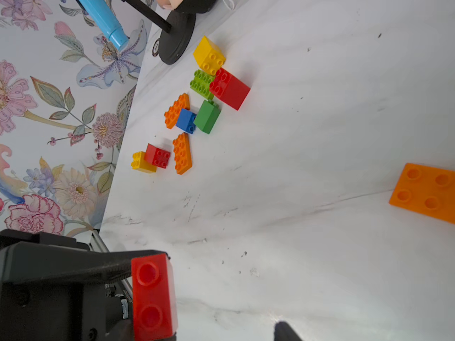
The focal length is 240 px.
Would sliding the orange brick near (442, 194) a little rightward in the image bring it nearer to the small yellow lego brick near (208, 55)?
no
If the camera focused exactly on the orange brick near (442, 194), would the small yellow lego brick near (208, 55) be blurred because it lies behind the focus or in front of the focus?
behind the focus
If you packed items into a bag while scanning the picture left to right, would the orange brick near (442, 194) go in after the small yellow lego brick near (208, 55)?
yes
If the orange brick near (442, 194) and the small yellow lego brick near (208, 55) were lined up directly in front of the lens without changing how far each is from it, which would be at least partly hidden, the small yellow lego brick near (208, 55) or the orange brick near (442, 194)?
the small yellow lego brick
